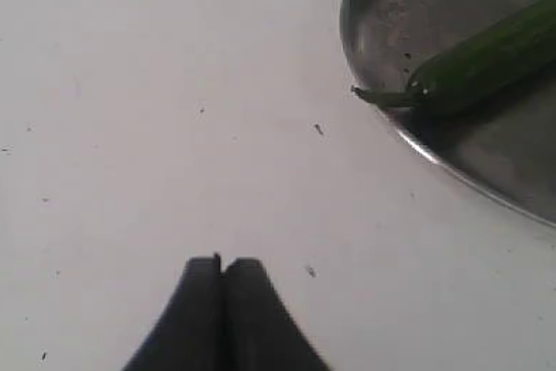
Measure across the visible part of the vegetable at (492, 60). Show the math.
Physical span ≈ 2.8 cm
Opposite edges: (479, 32), (505, 87)
Apparent span = √((505 − 479)² + (87 − 32)²) = 61 px
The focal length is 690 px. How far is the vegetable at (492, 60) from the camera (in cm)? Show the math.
Distance from the camera = focal length × physical span / apparent span = 690 × 2.8 / 61 = 31.7 cm
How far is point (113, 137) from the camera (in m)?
0.303
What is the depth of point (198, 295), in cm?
9.9
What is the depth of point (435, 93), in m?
0.293
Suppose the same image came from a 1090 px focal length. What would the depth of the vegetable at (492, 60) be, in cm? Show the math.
Distance from the camera = focal length × physical span / apparent span = 1090 × 2.8 / 61 = 50.0 cm
